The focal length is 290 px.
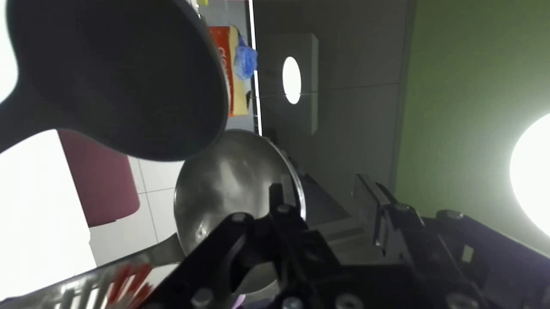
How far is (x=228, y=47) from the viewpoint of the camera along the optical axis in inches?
63.27

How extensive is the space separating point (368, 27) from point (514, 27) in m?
1.18

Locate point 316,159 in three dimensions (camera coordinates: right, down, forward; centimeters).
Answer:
(63.3, 7.6, 410.0)

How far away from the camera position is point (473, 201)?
1967 millimetres

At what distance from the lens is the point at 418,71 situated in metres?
2.34

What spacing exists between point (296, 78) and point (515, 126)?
2.51 metres

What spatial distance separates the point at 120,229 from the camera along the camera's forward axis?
163.1 centimetres

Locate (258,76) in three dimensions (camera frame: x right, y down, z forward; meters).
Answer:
(-0.203, -1.349, 5.085)

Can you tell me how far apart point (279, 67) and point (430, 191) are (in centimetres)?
268.0

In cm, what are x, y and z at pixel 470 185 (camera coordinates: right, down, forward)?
(134.4, 21.0, 197.6)

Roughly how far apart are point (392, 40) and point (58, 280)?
103.92 inches

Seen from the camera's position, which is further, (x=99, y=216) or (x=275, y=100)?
(x=275, y=100)

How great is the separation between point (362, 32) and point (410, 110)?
2.839ft

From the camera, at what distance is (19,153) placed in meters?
0.50

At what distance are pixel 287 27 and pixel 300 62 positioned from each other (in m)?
0.66

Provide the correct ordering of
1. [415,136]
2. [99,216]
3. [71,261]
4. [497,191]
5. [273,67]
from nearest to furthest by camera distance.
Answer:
[71,261], [99,216], [497,191], [415,136], [273,67]

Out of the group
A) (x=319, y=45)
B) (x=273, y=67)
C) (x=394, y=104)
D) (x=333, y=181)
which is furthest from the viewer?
(x=273, y=67)

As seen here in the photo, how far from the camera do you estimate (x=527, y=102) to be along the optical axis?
1.60m

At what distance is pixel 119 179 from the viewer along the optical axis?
1.25m

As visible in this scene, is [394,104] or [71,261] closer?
[71,261]

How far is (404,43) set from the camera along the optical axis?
2366 mm

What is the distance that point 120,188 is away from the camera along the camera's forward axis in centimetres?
126.2

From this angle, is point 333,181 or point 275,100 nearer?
point 333,181
